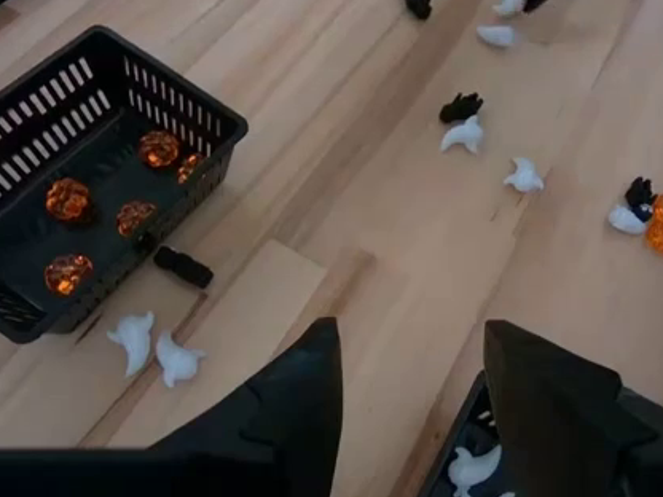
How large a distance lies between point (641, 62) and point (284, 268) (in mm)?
358

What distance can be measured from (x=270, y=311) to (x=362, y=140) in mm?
138

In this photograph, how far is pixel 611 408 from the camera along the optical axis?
0.06m

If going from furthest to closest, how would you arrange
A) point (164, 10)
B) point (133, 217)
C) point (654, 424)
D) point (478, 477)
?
point (164, 10), point (133, 217), point (478, 477), point (654, 424)

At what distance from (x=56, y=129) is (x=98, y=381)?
152 millimetres

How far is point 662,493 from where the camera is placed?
4.9cm

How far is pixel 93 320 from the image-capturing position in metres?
0.30

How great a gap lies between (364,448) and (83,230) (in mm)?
206

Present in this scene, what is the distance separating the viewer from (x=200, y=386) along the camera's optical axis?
0.937ft

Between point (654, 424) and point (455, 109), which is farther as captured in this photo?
point (455, 109)

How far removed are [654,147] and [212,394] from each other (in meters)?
0.37

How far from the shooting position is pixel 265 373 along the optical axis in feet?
0.26

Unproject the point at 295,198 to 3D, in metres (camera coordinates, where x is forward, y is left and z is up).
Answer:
(0.339, 0.023, 0.032)

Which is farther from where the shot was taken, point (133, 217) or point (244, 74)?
point (244, 74)

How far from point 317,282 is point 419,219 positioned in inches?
3.23

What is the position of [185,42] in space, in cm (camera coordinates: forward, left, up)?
(38.5, 10.4, 14.9)

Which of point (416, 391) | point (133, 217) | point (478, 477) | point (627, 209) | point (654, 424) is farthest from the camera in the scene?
point (627, 209)

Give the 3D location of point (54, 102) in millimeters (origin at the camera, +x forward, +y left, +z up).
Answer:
(313, 159, 84)

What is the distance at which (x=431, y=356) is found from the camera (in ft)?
0.99

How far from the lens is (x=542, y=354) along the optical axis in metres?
0.08

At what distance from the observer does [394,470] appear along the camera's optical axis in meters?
0.27

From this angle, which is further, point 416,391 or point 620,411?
point 416,391

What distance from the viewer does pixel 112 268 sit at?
0.27 meters
